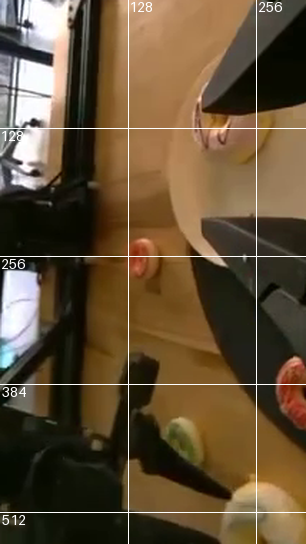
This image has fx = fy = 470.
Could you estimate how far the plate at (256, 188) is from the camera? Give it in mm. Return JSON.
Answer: {"result_mm": 401}
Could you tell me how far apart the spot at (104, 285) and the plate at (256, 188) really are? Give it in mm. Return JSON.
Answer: {"result_mm": 297}
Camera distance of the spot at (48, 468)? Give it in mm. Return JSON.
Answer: {"result_mm": 302}
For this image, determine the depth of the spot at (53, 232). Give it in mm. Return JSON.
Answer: {"result_mm": 657}
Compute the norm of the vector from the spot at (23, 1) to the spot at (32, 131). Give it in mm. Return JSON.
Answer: {"result_mm": 1106}
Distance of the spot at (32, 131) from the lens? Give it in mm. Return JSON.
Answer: {"result_mm": 3274}
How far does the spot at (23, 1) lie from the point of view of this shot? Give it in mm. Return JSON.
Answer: {"result_mm": 3361}
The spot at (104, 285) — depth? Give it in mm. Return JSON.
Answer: {"result_mm": 638}
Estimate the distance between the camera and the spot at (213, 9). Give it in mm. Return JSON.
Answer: {"result_mm": 454}
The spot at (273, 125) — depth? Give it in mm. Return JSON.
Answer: {"result_mm": 371}
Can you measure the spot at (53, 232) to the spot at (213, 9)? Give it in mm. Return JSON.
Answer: {"result_mm": 363}
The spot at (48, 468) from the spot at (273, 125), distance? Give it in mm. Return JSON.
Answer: {"result_mm": 299}
